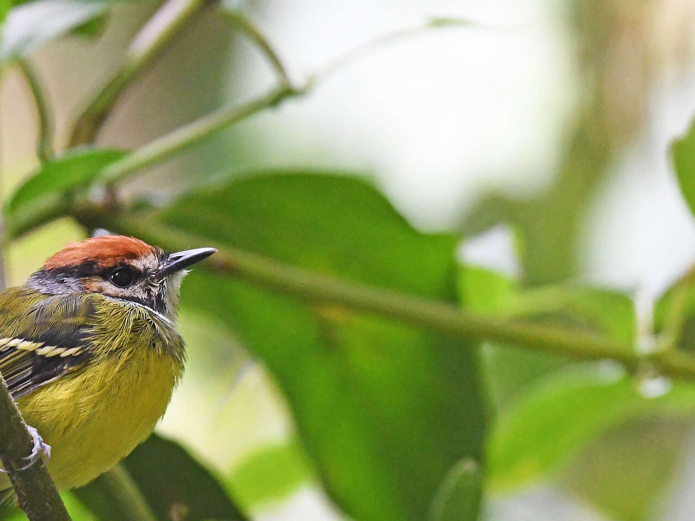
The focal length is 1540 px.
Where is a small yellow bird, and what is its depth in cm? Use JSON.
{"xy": [53, 377], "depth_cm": 33.8}
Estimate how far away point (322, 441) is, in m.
0.443
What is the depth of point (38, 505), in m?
0.260
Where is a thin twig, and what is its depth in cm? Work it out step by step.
Location: (245, 109)
Opposite edges: (96, 182), (458, 22)
Apparent span = √((458 - 96)² + (182 - 22)²) = 396 px
Physical span ≈ 10.2 cm
Distance from the camera = focal length · physical span / apparent span = 1540 · 10.2 / 396 = 39.7 cm
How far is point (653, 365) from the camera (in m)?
0.423
